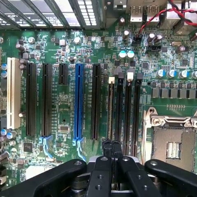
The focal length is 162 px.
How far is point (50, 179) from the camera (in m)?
0.084
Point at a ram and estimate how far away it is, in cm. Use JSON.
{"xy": [111, 111], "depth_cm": 19.6}
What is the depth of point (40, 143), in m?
0.207
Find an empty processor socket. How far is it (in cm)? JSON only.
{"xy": [172, 143], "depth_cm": 19.2}
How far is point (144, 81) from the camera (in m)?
0.194
